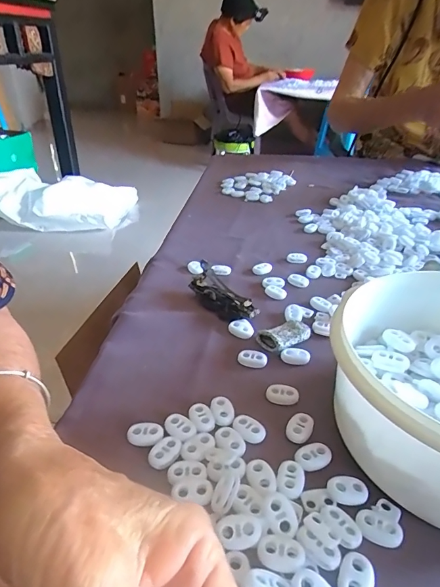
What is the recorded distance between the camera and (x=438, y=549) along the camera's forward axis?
0.20 meters

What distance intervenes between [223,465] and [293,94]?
2345 millimetres

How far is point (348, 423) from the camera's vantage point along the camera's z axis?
235 mm

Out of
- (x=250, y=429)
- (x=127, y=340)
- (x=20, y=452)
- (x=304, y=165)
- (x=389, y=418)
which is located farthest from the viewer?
(x=304, y=165)

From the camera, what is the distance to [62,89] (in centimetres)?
197.4

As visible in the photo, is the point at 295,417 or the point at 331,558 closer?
the point at 331,558

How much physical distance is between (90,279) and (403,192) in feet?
4.41

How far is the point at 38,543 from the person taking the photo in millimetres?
125

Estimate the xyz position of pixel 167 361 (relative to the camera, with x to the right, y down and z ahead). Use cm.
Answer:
(-4.2, 5.4, 31.9)

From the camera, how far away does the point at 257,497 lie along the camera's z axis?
21.7cm

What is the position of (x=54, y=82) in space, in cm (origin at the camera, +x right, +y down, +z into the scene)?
(-78.3, -100.1, 190.1)

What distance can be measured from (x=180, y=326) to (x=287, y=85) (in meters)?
2.26

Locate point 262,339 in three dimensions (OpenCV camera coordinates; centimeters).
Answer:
(3.5, 3.8, 33.3)

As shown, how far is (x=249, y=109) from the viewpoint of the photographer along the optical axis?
239.1cm

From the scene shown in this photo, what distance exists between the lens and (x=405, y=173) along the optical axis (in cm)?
70.6

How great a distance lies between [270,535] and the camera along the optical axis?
7.84 inches

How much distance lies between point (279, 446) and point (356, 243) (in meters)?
0.29

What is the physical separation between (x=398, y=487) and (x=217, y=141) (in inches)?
97.72

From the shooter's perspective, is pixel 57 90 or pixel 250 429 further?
pixel 57 90

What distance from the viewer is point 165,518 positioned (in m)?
0.15

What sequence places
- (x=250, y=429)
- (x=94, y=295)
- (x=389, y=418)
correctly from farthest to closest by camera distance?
(x=94, y=295) → (x=250, y=429) → (x=389, y=418)

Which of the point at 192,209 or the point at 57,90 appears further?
the point at 57,90

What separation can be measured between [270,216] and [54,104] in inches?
71.41
